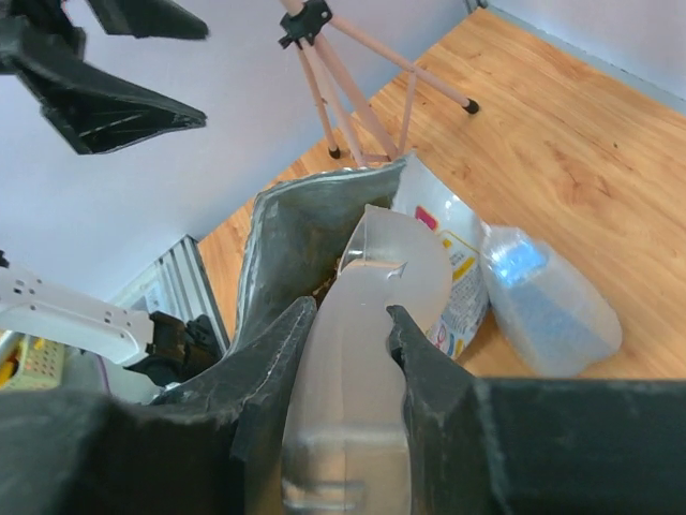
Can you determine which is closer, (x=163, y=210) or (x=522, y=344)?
(x=522, y=344)

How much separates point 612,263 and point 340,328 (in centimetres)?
50.7

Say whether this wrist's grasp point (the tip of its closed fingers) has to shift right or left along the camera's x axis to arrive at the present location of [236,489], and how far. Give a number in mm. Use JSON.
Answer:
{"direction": "left", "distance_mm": 18}

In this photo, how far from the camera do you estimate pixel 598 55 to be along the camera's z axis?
0.658 meters

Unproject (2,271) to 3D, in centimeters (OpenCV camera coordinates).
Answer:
(-36.1, 1.5, 50.6)

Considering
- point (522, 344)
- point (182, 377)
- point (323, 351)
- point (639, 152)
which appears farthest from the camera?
point (182, 377)

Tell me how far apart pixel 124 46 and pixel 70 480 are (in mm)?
772

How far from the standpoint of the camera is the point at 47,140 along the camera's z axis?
721mm

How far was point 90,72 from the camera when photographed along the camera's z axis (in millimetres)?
275

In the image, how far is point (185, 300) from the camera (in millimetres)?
867

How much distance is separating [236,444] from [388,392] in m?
0.043

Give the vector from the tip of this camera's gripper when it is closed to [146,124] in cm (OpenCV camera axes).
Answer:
(-13.5, -10.7, 16.8)

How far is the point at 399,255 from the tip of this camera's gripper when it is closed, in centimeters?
4.8

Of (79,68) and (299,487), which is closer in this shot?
(299,487)

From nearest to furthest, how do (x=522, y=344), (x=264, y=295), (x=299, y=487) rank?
(x=299, y=487) → (x=264, y=295) → (x=522, y=344)

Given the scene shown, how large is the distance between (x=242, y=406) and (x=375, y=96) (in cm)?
86.7

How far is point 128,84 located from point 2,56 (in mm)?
65

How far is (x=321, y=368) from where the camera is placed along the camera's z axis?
0.109m

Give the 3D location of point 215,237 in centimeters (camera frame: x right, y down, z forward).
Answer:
(-24.6, -3.9, 91.2)

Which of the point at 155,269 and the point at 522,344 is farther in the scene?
the point at 155,269

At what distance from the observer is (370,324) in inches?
5.08

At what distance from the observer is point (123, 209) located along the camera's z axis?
854mm

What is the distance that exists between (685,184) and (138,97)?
579 mm

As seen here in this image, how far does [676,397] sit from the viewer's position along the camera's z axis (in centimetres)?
3.2

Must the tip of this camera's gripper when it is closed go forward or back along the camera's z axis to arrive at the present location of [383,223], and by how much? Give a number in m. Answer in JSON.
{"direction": "forward", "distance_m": 0.053}

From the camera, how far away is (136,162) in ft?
2.632

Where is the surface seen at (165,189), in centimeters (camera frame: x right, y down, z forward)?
(-32.4, -12.5, 86.1)
